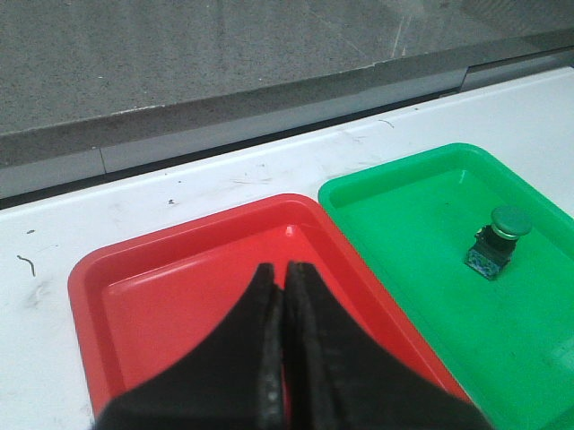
Input: I'd like the distance from the camera to point (248, 229).
Options: 123 centimeters | 77 centimeters | 48 centimeters
Output: 48 centimeters
Input: Need depth of point (199, 208) from the camera.
Options: 52 centimeters | 72 centimeters
Output: 52 centimeters
Input: For this image, is the camera closer to point (433, 150) or not, when compared with point (531, 406)?
Options: Yes | No
Output: No
Input: checking depth order, point (302, 309) or point (108, 141) nearer the camera?
Options: point (108, 141) | point (302, 309)
Output: point (302, 309)
Input: How far apart are point (302, 309) and point (248, 229) in real space, point to point?
Options: 39 centimeters | 85 centimeters
Output: 39 centimeters
Input: Let me check the distance from point (526, 143) to point (433, 150).
Options: 19 centimeters | 6 centimeters | 10 centimeters
Output: 19 centimeters
